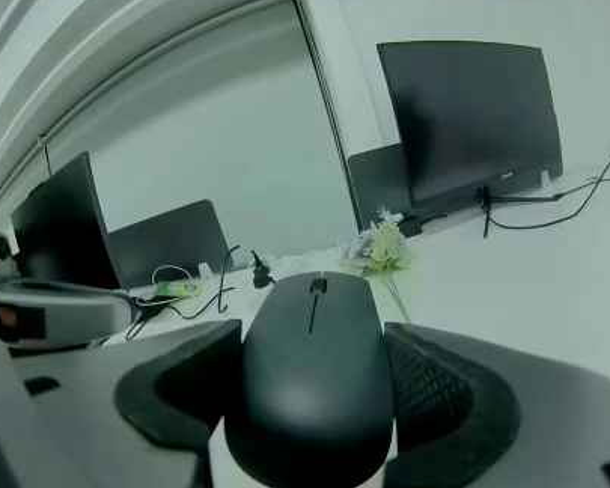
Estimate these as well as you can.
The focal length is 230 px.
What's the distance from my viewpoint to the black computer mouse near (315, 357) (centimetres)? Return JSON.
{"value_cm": 8.0}
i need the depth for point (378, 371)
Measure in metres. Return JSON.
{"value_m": 0.081}
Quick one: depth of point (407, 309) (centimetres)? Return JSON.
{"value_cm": 33.6}
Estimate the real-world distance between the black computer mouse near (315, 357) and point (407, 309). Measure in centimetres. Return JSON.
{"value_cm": 30.6}
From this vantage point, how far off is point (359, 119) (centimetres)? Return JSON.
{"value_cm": 58.4}
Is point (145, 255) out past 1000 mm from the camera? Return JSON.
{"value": false}
